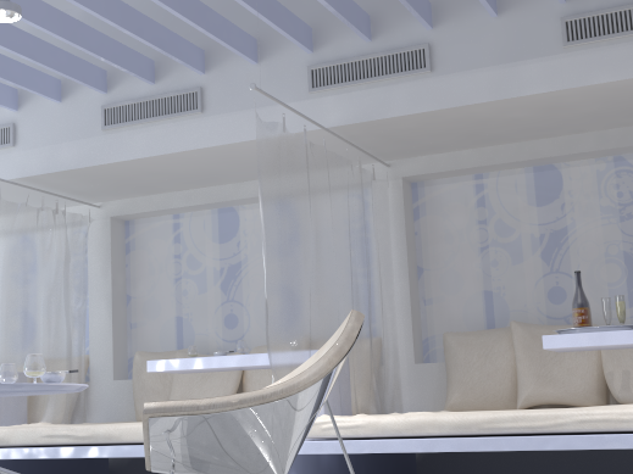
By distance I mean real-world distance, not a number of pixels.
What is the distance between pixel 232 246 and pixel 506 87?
8.41ft

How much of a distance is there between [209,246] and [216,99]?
5.06 ft

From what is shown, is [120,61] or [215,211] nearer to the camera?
[120,61]

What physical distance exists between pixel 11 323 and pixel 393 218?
2.52 meters

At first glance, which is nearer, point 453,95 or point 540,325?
point 453,95

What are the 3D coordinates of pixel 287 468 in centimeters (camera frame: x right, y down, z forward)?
(-9, 71, 335)

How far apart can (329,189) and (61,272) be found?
7.49 feet

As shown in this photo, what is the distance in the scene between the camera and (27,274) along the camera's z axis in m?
6.90

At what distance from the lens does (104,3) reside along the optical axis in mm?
5455

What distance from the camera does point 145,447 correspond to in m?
3.18

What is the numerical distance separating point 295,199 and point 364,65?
1100mm

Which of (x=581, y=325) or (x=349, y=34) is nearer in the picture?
(x=581, y=325)

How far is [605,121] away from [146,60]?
271 centimetres

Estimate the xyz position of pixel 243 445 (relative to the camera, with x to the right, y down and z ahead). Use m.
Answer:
(-0.22, 0.62, 3.21)

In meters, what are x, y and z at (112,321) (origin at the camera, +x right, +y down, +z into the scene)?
(-1.46, 0.60, 7.66)

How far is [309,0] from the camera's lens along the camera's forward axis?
6258 mm

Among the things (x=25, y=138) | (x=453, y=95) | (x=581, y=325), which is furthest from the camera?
(x=25, y=138)

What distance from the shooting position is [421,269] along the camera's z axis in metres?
7.06

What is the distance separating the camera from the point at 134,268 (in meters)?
7.87

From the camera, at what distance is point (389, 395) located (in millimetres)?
6601

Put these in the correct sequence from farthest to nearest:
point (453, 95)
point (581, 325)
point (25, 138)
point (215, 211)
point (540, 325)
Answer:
1. point (215, 211)
2. point (25, 138)
3. point (540, 325)
4. point (453, 95)
5. point (581, 325)

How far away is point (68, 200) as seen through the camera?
7.68m

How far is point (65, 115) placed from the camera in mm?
6816
